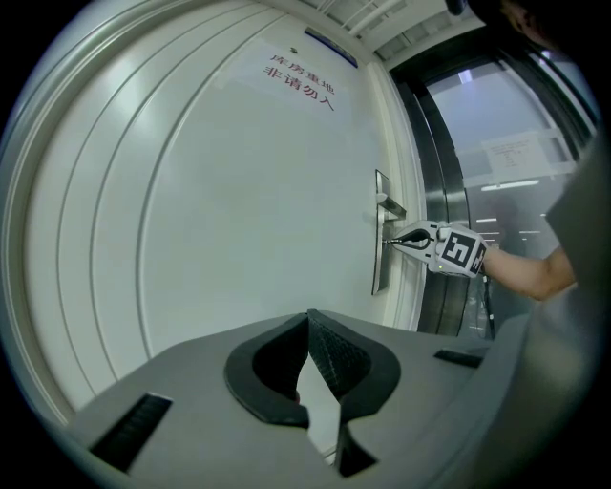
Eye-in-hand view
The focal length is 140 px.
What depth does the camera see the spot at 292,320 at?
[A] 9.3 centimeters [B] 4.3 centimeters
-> [A]
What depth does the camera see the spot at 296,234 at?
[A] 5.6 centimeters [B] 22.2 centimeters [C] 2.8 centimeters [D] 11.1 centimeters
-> [B]
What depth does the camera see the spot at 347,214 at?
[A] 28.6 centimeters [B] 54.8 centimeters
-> [A]
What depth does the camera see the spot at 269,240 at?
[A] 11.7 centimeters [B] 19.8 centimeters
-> [B]
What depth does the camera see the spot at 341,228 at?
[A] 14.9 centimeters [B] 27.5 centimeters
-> [B]
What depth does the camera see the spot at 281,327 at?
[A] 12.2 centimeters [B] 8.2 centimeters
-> [B]
